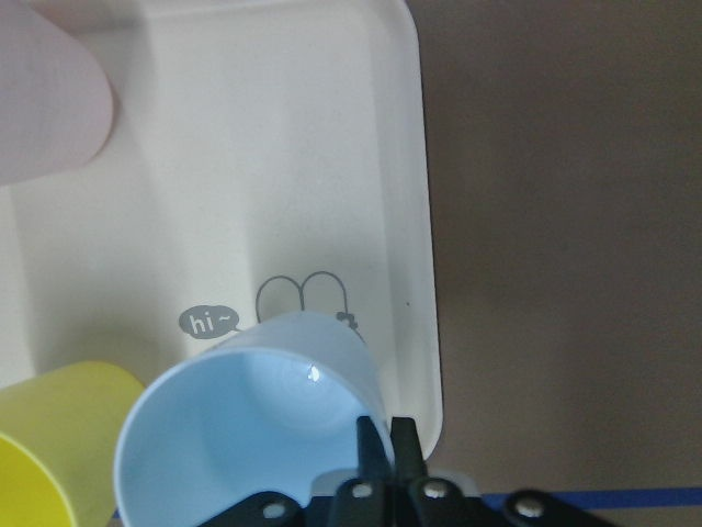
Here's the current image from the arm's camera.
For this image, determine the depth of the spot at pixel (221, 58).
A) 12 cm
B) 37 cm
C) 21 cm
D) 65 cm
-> C)
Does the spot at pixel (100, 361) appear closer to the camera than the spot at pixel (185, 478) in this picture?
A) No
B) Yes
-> A)
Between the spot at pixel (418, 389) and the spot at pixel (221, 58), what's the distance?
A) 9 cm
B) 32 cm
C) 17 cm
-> C)
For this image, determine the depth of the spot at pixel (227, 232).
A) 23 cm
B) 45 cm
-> A)
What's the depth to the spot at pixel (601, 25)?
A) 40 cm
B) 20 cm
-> B)
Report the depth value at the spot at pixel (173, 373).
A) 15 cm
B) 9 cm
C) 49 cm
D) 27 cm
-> A)
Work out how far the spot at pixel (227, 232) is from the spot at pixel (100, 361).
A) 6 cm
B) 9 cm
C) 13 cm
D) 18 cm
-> B)
